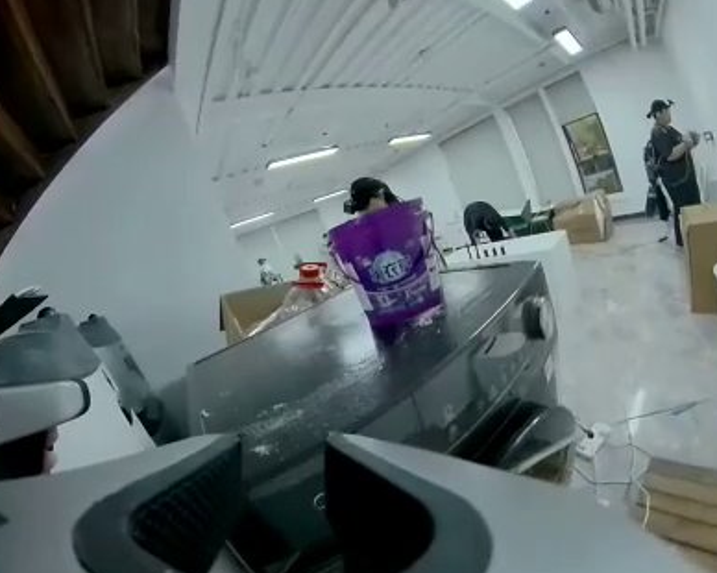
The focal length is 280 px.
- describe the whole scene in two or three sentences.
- a gripper reaches in from the bottom of the view toward a dark, shiny appliance with a purple bucket and a clear container with a red cap on or near it. behind that is a bright white room with ceiling lights, cardboard boxes and a few people, including someone in dark clothes and a black hat standing on the right. there are white cables on the shiny floor at the lower right.
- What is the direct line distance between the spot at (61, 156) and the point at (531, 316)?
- 200.0cm.
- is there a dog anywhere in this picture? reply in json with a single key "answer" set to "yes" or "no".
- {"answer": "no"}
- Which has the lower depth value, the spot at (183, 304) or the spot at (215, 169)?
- The spot at (183, 304).
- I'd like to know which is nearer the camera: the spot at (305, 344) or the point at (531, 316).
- The point at (531, 316).
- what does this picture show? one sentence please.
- a gripper's view of a purple bucket sitting on top of a dark machine in a big white room with people and cardboard boxes around.
